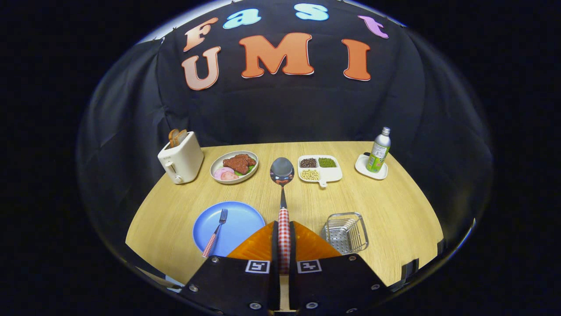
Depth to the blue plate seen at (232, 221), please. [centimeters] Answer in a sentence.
The distance from the camera to the blue plate seen at (232, 221) is 34.3 cm.

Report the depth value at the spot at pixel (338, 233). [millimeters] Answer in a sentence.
Along the camera's viewing axis, the spot at pixel (338, 233) is 295 mm out.

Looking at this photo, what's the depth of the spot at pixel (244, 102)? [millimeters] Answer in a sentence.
The distance from the camera to the spot at pixel (244, 102) is 672 mm.

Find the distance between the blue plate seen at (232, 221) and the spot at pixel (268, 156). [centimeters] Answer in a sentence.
Between the blue plate seen at (232, 221) and the spot at pixel (268, 156), the distance is 35.8 cm.

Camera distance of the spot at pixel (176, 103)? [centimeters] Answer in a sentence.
The spot at pixel (176, 103) appears at a camera distance of 66.8 cm.

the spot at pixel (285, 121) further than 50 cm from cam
Yes

